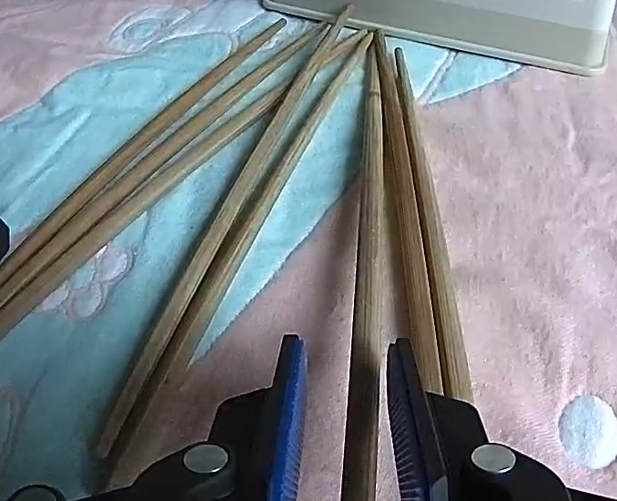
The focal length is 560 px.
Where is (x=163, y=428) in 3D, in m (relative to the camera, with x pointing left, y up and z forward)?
(0.041, -0.050, 0.149)

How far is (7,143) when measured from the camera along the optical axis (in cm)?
24.1

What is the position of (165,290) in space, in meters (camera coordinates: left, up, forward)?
(0.047, -0.013, 0.180)

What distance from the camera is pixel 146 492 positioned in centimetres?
7.4

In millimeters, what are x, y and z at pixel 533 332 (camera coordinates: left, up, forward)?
(-66, -25, 156)

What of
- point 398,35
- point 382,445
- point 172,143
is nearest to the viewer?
point 382,445

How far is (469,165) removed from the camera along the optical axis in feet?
0.67

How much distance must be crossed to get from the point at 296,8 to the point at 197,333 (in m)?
0.20

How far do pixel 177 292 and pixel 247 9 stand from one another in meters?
0.20

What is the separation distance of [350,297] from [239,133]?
0.305ft

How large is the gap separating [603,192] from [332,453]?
135 millimetres

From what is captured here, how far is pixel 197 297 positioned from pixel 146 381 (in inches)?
1.25

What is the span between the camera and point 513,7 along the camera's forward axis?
22.8 cm

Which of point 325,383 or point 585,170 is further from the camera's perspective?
point 585,170

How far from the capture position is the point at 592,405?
13.9 cm

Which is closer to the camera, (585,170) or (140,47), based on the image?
(585,170)

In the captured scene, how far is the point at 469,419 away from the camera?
93 mm

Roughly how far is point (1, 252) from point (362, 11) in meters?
0.20

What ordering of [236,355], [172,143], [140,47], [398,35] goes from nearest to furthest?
1. [236,355]
2. [172,143]
3. [398,35]
4. [140,47]

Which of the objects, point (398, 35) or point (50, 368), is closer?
point (50, 368)

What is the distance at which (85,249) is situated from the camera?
0.19 metres

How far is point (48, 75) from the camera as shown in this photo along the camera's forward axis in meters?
0.28

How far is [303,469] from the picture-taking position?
0.14 meters
